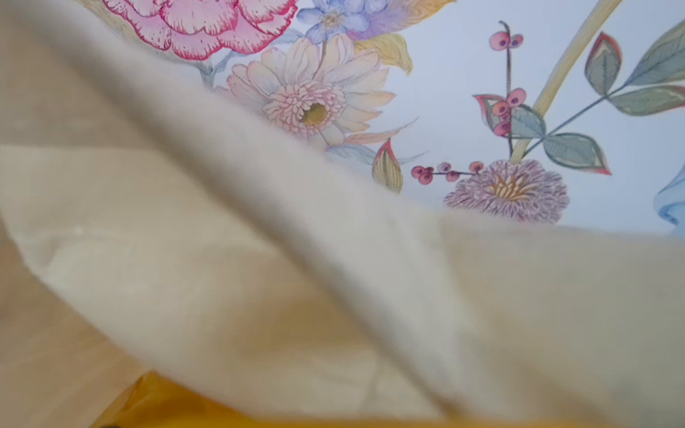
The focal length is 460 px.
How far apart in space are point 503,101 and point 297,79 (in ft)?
0.490

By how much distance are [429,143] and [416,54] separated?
3.06 inches

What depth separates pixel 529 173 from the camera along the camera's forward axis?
16.80 inches

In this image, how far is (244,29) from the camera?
32.8 cm

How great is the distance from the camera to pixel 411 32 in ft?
1.105

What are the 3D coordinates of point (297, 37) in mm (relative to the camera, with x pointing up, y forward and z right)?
(121, 335, -34)

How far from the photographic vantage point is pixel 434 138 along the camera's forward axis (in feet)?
1.312

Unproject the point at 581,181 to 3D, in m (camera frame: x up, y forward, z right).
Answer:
(0.026, 0.433, 0.179)

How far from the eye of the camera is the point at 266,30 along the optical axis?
1.080 ft

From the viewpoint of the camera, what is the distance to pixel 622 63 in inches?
14.20

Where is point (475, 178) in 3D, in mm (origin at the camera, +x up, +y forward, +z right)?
(29, 428, 103)

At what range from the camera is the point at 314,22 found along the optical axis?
32.7cm

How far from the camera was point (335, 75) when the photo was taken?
1.173 feet

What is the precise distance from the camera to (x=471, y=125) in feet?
1.288

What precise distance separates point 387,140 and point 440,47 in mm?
82

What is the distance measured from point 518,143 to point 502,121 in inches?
0.96
